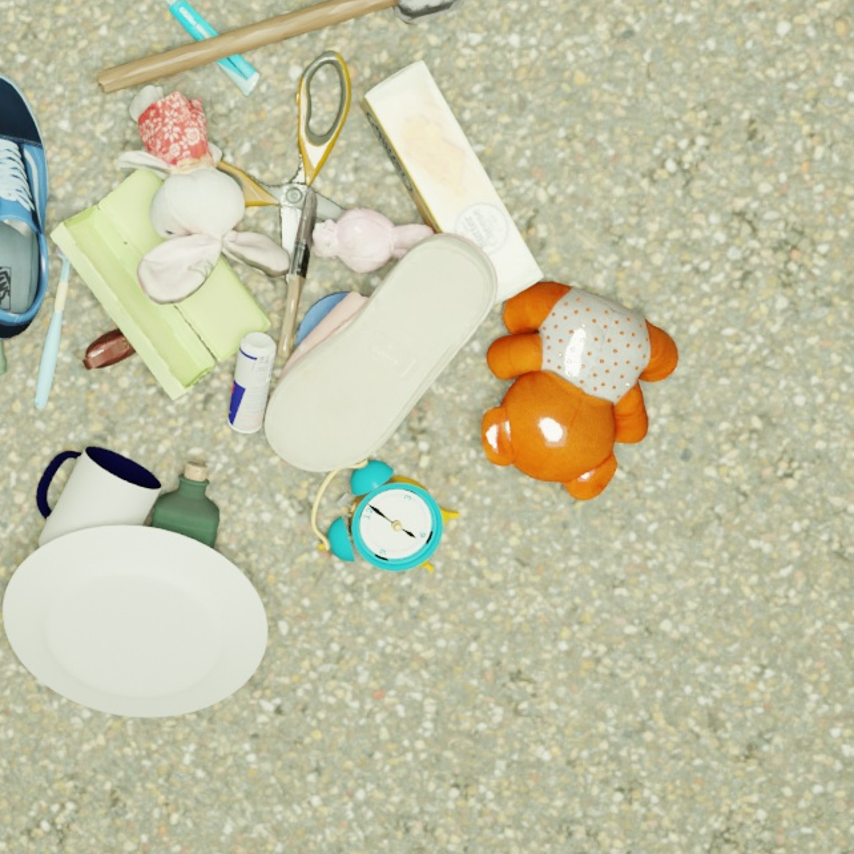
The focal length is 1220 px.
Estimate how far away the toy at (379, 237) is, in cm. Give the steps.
Opposite edges: (312, 250), (432, 230)
Physical size parallel to the image plane: about 10.7 cm
Size in pixels = sqrt((432 - 312)^2 + (250 - 230)^2) = 122 px
Distance from the camera = focal length * physical size / size in pixels = 1220 * 10.7 / 122 = 107.0 cm
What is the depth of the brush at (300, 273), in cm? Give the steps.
Opposite edges: (311, 188), (283, 358)
Physical size parallel to the image plane: about 15.2 cm
Size in pixels = sqrt((311 - 283)^2 + (358 - 188)^2) = 172 px
Distance from the camera = focal length * physical size / size in pixels = 1220 * 15.2 / 172 = 107.8 cm
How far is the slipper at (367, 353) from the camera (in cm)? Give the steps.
Opposite edges: (486, 255), (282, 459)
Physical size parallel to the image plane: about 25.0 cm
Size in pixels = sqrt((486 - 282)^2 + (459 - 255)^2) = 288 px
Distance from the camera = focal length * physical size / size in pixels = 1220 * 25.0 / 288 = 105.9 cm
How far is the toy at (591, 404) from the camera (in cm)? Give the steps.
Opposite edges: (607, 298), (529, 476)
Physical size parallel to the image plane: about 17.2 cm
Size in pixels = sqrt((607 - 529)^2 + (476 - 298)^2) = 194 px
Distance from the camera = focal length * physical size / size in pixels = 1220 * 17.2 / 194 = 108.2 cm
